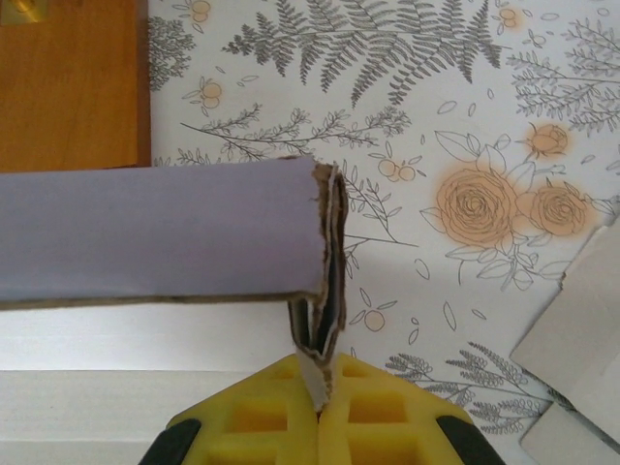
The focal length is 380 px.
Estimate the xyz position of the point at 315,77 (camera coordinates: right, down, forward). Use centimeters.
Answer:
(0.1, -8.7, 21.1)

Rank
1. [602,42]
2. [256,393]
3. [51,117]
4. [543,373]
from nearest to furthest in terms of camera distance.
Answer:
[256,393], [543,373], [51,117], [602,42]

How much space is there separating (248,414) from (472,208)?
0.513ft

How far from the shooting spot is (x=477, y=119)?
203mm

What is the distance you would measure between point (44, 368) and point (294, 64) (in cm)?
19.5

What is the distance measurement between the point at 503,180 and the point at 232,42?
0.555 feet

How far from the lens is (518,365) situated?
16.9cm

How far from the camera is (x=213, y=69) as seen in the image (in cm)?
21.3

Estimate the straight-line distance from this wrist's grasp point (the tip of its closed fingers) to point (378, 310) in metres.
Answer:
0.087

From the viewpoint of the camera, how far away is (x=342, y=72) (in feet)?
0.696

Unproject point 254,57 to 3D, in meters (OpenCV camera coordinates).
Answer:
(-0.033, -0.100, 0.215)

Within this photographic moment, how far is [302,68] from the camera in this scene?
213mm

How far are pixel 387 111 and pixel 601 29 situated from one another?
140 millimetres

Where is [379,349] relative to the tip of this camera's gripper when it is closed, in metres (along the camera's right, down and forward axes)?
(0.029, 0.017, 0.078)

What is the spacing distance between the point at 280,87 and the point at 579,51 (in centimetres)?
17.3

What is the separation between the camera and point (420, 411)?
65 mm

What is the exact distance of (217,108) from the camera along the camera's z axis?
0.206m

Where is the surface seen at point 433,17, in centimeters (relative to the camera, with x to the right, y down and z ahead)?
(7.2, -12.7, 22.2)

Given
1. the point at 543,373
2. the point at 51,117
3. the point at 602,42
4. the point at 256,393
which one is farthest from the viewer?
the point at 602,42

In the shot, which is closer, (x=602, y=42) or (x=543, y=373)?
(x=543, y=373)

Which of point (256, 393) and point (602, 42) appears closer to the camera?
point (256, 393)

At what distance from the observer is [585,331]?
0.162m

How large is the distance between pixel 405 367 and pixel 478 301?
0.152ft

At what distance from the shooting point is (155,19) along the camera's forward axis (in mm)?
223

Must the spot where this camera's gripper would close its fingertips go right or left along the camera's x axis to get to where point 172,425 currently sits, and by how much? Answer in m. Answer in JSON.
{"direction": "left", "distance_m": 0.025}

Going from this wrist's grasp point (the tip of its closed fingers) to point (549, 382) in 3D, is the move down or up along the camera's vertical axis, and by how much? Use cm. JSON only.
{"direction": "down", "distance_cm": 2.7}

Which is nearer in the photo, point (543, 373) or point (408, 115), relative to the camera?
point (543, 373)
